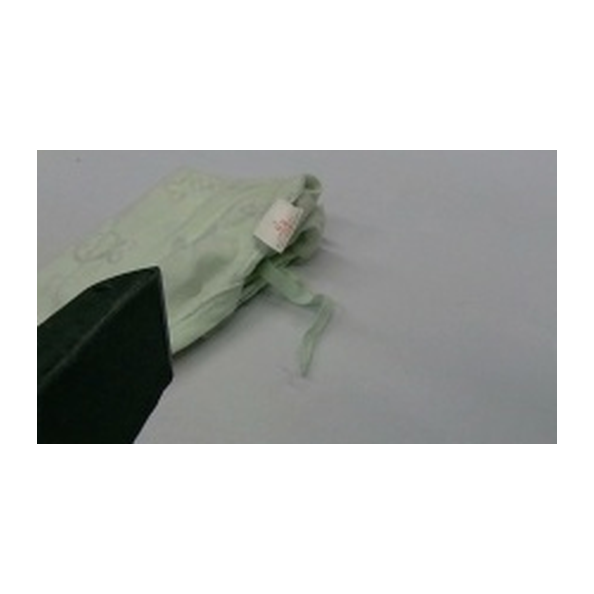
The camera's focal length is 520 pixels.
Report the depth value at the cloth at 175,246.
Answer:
around 9.6 in
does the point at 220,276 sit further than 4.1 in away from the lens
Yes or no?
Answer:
yes
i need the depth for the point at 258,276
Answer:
around 9.6 in
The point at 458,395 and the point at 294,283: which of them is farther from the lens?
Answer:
the point at 294,283
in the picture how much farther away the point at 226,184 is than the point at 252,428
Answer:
around 3.5 in
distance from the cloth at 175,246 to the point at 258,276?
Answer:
around 1.6 in
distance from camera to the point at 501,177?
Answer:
around 11.8 in
